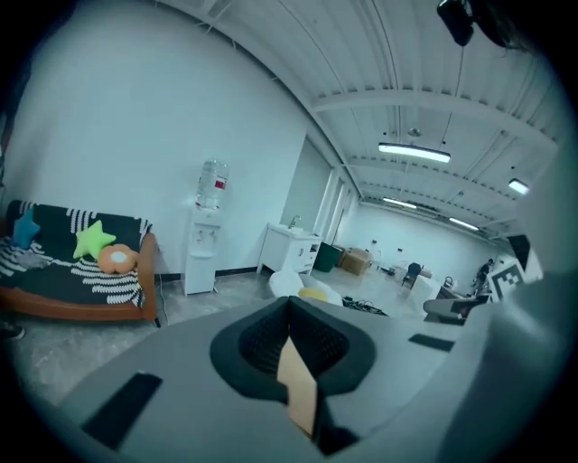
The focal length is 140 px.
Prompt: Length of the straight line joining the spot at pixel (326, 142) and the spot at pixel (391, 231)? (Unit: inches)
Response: 166

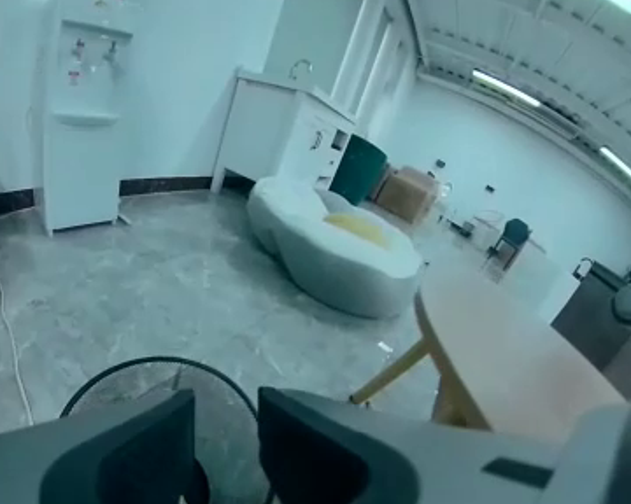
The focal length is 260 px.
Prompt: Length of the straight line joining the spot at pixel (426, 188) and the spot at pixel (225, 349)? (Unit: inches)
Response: 146

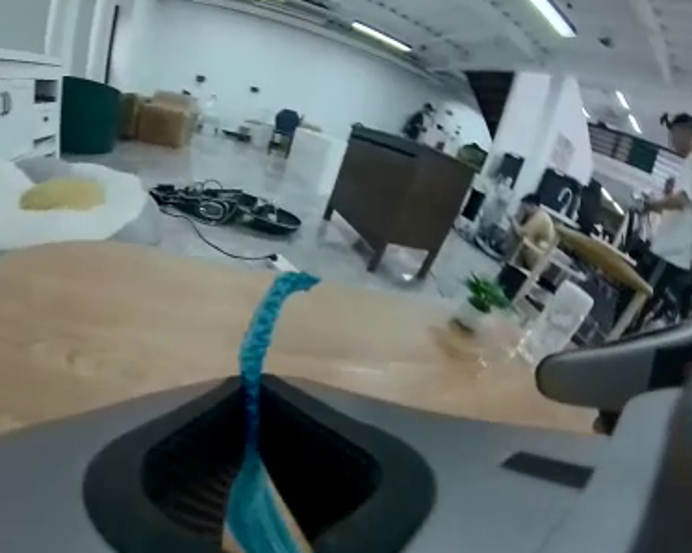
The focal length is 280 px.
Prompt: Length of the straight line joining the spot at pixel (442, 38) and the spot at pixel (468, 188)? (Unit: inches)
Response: 166

